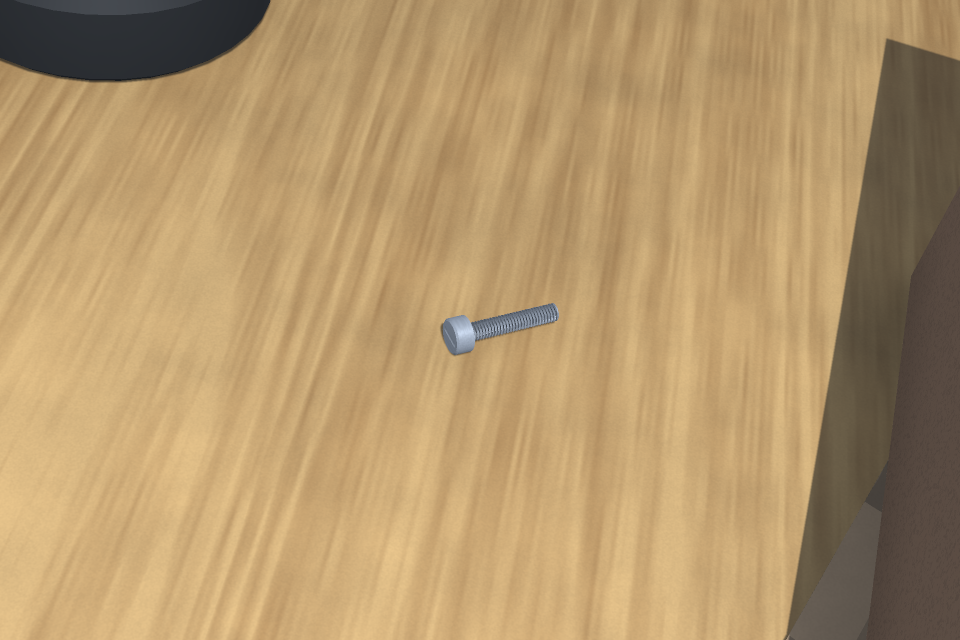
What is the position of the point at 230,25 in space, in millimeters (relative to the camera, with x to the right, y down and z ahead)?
(-87, -103, 520)

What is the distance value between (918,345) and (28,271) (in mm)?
274

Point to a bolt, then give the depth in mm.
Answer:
(470,332), 447 mm

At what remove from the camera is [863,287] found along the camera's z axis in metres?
0.50

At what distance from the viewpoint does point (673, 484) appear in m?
0.43

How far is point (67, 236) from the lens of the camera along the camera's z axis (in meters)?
0.46

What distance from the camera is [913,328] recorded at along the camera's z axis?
1.560ft

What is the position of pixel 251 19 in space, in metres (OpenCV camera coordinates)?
(-0.082, -0.108, 0.532)

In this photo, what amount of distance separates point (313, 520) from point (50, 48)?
0.649 feet

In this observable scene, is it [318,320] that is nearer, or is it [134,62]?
[318,320]

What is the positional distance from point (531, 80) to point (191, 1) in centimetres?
12.8

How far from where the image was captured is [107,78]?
50.7 cm

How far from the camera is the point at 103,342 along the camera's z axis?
43.5cm

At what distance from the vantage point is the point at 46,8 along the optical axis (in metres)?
0.48

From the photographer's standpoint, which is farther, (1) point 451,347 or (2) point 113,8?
(2) point 113,8

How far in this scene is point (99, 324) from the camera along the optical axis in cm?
44.0

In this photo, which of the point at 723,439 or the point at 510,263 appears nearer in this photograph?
the point at 723,439

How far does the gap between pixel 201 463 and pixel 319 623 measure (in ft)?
0.20
